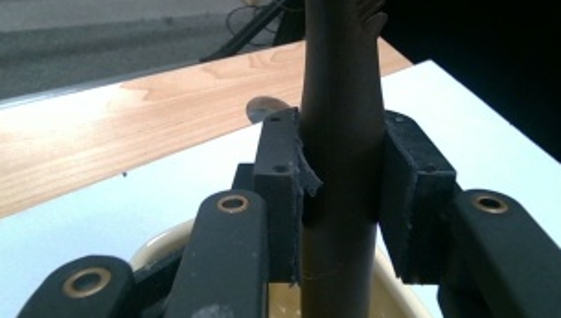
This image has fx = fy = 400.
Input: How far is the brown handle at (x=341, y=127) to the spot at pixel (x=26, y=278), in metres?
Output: The distance is about 0.198 m.
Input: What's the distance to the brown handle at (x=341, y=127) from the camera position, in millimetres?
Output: Estimated at 88 mm.
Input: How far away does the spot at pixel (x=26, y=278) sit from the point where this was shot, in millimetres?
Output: 208 mm.
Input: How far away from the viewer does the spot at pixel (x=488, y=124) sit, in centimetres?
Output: I'd say 43.7 cm.
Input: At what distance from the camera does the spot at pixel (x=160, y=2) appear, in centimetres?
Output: Approximately 163.8 cm.
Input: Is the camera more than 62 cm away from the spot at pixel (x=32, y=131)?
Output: No
